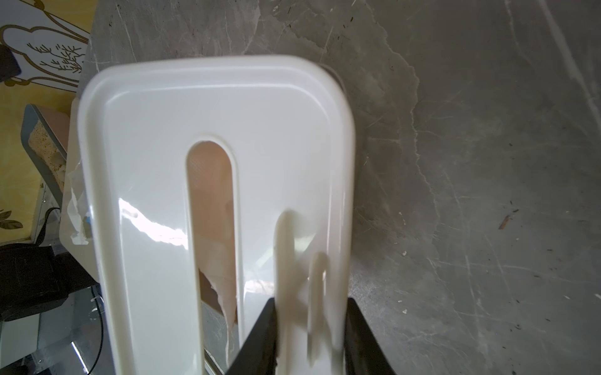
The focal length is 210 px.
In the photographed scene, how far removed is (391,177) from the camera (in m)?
0.203

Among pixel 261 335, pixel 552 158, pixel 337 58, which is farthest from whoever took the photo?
pixel 337 58

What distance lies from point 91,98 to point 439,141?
234 millimetres

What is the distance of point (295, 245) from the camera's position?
0.287 feet

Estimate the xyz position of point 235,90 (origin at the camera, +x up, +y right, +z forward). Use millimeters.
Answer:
(38, -30, 88)

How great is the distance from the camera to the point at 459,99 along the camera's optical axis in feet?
0.590

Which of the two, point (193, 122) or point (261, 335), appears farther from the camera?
point (193, 122)

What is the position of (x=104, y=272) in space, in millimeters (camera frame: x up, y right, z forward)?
(-42, -106, 111)

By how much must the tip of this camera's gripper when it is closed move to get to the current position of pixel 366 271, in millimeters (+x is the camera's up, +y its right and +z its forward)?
(-29, 60, 120)

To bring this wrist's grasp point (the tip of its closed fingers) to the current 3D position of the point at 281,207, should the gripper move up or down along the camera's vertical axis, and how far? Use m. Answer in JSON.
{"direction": "up", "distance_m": 0.043}

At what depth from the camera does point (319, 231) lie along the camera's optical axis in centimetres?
8.7

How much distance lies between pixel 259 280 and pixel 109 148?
0.315ft

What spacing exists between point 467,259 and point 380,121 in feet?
0.451

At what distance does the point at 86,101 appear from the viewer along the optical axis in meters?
0.097

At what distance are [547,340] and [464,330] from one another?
0.175 ft

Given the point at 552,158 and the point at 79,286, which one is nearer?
the point at 552,158

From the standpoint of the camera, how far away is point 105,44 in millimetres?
383

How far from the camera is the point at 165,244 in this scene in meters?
0.110

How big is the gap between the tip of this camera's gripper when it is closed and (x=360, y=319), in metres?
0.025

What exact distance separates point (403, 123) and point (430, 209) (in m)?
0.078

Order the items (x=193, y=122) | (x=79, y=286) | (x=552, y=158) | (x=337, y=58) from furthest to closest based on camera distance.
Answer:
1. (x=79, y=286)
2. (x=337, y=58)
3. (x=552, y=158)
4. (x=193, y=122)

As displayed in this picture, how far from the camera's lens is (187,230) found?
109 mm

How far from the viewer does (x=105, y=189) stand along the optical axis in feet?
0.348

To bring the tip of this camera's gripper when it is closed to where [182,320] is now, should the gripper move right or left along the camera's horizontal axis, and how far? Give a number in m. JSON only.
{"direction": "left", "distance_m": 0.069}

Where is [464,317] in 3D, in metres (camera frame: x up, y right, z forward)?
(-0.106, 0.138, 0.184)

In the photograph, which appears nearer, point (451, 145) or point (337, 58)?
point (451, 145)

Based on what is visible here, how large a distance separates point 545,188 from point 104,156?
0.288m
